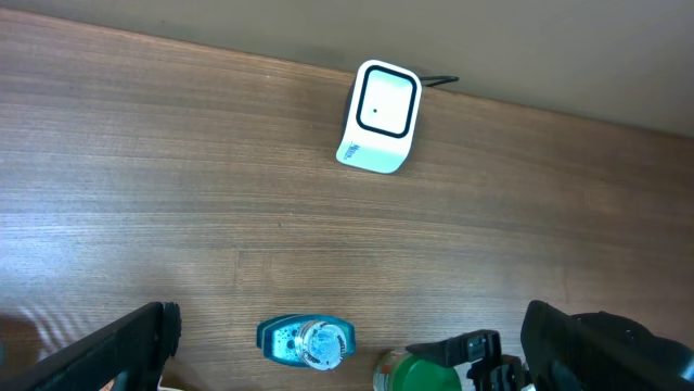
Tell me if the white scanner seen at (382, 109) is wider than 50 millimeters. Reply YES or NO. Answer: YES
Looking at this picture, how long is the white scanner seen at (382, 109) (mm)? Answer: ~141 millimeters
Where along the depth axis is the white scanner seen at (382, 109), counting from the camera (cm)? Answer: ~44.9 centimeters
